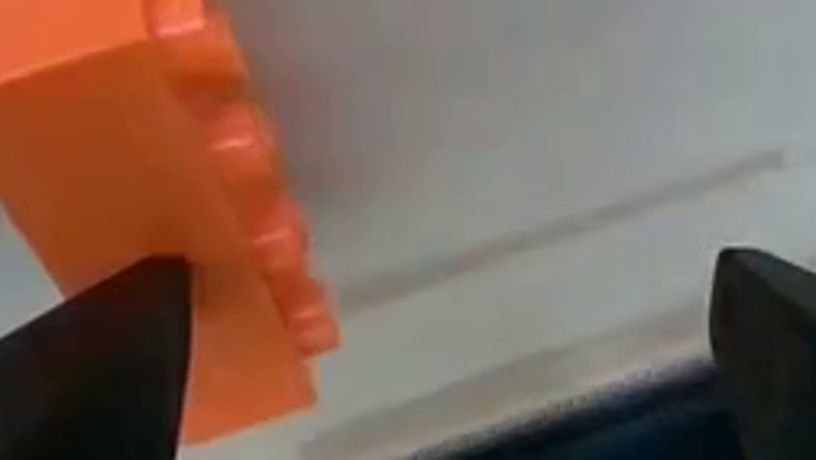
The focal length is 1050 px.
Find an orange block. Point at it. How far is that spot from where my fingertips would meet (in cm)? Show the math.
Where the fingertips would meet: at (446, 303), depth ≈ 11.0 cm
Orange block: at (124, 127), depth ≈ 9.2 cm
Ahead = object depth - fingertip depth = 9.2 - 11.0 = -1.8 cm
Right of the fingertips ≈ -3.0 cm
Down from the fingertips ≈ -1.8 cm
Straight-line distance = √(ahead² + right² + down²) = √((-1.8)² + (-3.0)² + (-1.8)²) = 3.9 cm
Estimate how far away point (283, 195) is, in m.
0.107
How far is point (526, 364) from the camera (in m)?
0.199
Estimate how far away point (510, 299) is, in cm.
18.3
